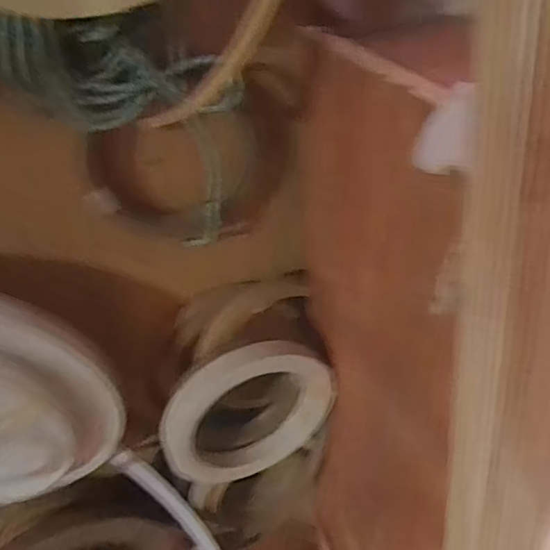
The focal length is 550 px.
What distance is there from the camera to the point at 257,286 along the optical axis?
0.577m

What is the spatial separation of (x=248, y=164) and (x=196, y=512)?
47.9 centimetres

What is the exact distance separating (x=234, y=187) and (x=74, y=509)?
19.73 inches

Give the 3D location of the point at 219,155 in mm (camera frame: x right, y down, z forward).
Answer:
(-48, -102, 464)

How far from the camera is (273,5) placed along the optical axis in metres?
0.330

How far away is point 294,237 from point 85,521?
47.5cm

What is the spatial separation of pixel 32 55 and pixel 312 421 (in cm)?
48.1

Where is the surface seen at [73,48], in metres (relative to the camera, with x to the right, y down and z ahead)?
(-0.132, -0.148, 0.357)

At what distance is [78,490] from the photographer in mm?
681

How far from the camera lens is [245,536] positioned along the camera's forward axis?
74.4 cm

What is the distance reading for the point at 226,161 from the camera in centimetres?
47.5

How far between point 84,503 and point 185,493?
144 mm

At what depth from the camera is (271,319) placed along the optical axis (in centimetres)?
60.0

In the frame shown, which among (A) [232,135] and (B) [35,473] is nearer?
(A) [232,135]

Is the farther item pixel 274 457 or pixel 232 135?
pixel 274 457

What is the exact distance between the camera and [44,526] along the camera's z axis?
26.74 inches

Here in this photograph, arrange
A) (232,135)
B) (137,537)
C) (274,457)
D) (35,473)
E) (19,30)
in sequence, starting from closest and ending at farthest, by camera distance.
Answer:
(19,30) < (232,135) < (35,473) < (274,457) < (137,537)

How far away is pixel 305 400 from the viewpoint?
0.641m

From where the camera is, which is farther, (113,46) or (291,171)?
(291,171)

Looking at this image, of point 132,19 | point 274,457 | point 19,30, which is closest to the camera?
point 19,30

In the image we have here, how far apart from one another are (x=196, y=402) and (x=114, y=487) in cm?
32.5

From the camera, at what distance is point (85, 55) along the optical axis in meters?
0.367

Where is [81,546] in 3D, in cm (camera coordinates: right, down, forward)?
(-24.8, 34.9, 70.0)
